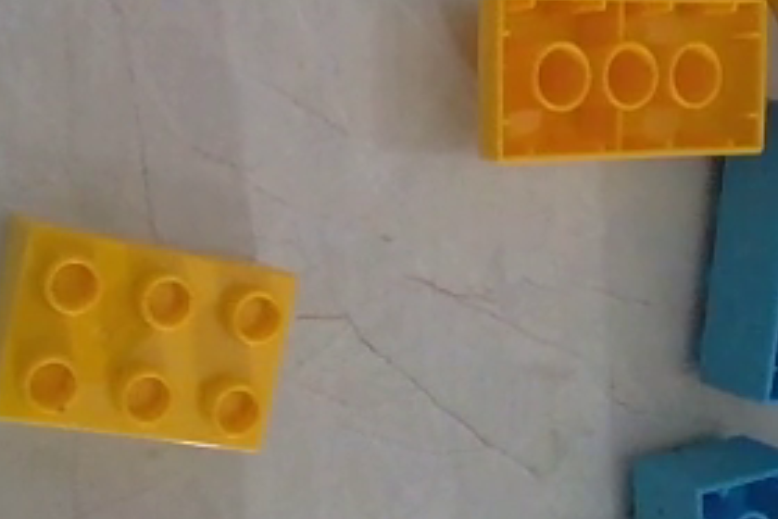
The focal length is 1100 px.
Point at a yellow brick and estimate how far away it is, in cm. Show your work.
Pixel: (140, 334)
Endpoints: (117, 434), (155, 247)
Apparent size = √((155 - 117)² + (434 - 247)²) = 191 px
Actual size ≈ 3.1 cm
Depth = focal length × actual size / apparent size = 1100 × 3.1 / 191 = 17.9 cm
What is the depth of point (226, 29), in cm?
20.2
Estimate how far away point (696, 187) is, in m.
0.243
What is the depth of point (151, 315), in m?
0.176
